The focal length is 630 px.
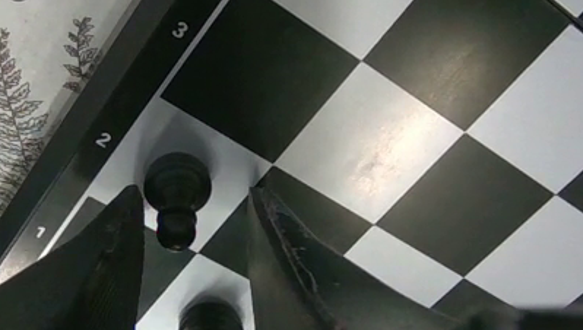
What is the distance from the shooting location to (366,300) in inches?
3.28

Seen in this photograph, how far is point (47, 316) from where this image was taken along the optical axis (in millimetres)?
70

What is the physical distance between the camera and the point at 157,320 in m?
0.170

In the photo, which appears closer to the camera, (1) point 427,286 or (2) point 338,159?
(2) point 338,159

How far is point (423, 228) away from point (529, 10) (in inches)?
2.28

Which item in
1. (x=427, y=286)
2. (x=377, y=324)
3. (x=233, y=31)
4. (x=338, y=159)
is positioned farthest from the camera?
(x=427, y=286)

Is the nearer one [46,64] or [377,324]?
[377,324]

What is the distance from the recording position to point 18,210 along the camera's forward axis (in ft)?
0.486

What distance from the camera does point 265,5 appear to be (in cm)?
12.9

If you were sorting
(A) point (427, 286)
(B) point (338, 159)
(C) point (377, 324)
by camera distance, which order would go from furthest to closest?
(A) point (427, 286) > (B) point (338, 159) > (C) point (377, 324)

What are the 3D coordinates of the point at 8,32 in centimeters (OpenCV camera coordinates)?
(-6.7, -3.1, 13.9)

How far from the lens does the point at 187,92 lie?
0.137m

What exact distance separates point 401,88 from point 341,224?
38mm

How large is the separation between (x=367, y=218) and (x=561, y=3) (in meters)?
0.064

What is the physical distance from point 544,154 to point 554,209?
0.018 meters

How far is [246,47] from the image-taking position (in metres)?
0.133

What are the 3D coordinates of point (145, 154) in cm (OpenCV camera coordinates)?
(-3.4, -0.3, 14.3)

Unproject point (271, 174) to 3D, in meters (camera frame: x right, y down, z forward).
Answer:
(-0.005, 0.002, 0.151)

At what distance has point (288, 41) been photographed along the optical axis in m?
0.134

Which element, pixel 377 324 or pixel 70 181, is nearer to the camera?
pixel 377 324

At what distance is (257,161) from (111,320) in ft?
0.213

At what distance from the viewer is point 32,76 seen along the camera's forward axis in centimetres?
14.6

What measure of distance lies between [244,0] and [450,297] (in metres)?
0.100
